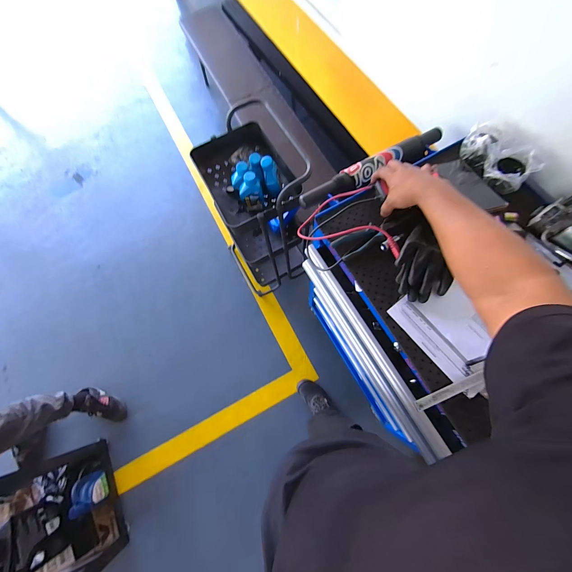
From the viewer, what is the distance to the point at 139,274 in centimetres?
162.2

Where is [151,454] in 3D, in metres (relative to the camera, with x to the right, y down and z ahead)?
(-0.668, 0.833, 1.306)

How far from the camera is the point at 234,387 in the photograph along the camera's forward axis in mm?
1410

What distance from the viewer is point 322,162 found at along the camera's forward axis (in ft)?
4.435

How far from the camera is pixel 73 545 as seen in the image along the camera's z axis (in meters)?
1.111

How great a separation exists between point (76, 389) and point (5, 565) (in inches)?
24.37

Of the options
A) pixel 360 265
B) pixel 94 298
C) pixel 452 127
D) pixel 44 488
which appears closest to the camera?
pixel 360 265

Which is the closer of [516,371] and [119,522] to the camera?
[516,371]

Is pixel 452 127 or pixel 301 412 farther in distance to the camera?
pixel 301 412

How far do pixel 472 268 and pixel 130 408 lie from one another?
159.6 centimetres

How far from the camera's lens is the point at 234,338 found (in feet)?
4.863

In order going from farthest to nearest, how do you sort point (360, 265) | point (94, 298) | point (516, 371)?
point (94, 298), point (360, 265), point (516, 371)

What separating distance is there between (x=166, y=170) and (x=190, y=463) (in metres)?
1.771

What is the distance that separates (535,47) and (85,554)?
2.210 metres

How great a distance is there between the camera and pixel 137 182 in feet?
5.823

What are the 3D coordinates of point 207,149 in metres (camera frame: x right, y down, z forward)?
(-0.290, -0.505, 0.971)

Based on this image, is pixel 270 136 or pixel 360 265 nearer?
pixel 360 265

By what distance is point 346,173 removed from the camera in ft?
2.214

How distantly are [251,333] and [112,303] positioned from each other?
840mm

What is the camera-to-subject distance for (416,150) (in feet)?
2.321

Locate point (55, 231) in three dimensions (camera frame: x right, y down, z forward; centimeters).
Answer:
(-144.8, -34.4, 165.3)

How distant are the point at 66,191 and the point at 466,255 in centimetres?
225.0

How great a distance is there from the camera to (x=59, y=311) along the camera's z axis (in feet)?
4.888
